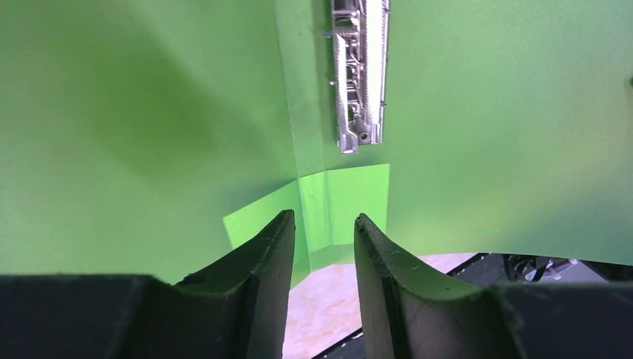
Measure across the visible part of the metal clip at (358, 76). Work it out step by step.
Actual span ≈ 2.8 cm
Edge pixels: (335, 76), (384, 78)
Span in the image = sqrt((384 - 335)^2 + (78 - 76)^2) = 49 px
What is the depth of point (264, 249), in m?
0.10
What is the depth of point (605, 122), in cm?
29.8
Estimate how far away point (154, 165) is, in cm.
16.6
